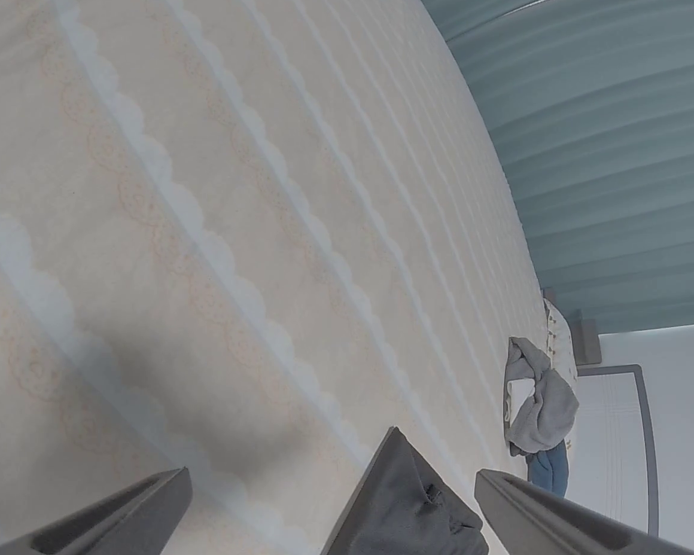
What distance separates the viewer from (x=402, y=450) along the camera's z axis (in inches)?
8.72

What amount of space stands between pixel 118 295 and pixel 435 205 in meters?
0.371

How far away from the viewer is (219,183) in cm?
16.2

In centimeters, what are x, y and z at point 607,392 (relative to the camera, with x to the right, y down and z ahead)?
(127.3, 49.8, 117.9)

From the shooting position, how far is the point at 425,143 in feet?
1.425

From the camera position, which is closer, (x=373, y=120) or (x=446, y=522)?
(x=446, y=522)

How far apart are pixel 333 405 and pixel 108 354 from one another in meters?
0.136

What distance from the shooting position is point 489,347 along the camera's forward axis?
1.569 ft

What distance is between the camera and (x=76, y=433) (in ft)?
0.267

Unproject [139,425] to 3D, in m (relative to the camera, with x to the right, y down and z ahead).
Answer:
(-0.085, 0.058, 0.101)

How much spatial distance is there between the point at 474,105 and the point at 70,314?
4.050 ft

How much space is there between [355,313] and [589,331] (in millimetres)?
1907

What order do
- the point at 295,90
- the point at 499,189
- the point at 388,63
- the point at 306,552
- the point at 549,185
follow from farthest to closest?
1. the point at 549,185
2. the point at 499,189
3. the point at 388,63
4. the point at 295,90
5. the point at 306,552

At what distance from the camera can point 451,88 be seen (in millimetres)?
762

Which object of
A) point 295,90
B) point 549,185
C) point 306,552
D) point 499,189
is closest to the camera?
point 306,552

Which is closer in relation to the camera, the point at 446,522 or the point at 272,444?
the point at 272,444

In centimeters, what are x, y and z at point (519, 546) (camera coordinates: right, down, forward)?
(4.7, 6.8, 5.7)

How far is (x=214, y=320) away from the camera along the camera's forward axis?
0.467ft

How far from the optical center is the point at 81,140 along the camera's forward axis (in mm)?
107

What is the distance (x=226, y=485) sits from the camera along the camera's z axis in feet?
0.396

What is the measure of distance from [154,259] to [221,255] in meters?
0.036

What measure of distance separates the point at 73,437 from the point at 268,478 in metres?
0.098

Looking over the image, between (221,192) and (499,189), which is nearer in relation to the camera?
(221,192)
